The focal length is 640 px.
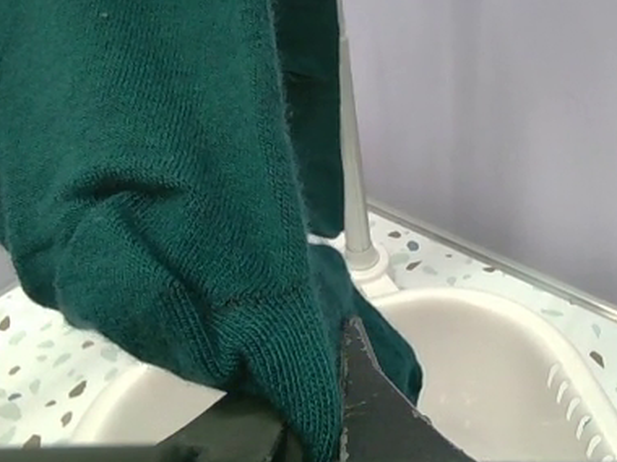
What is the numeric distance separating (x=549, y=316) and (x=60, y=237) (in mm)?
534

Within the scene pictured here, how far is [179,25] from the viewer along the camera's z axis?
10.4 cm

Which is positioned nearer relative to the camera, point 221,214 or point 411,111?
point 221,214

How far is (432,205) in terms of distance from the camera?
2.323ft

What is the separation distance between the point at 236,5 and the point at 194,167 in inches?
1.06

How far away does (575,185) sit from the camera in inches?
21.97

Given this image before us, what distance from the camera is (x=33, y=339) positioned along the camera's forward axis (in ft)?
2.086

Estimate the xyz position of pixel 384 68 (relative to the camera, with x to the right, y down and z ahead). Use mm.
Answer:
(79, -168, 650)

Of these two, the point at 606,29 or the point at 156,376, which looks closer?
the point at 156,376

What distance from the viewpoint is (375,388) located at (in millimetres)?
97

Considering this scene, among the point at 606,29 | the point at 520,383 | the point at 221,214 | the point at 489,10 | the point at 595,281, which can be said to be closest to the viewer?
the point at 221,214

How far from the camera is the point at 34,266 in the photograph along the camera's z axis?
107 mm

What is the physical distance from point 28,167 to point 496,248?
0.615 metres

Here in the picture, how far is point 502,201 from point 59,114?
57.5 centimetres

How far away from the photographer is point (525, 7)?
0.501 m

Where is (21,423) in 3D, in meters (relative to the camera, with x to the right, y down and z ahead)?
(-0.243, 0.165, 0.561)

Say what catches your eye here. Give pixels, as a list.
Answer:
- white stand pole [353, 169]

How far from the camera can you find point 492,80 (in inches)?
22.06
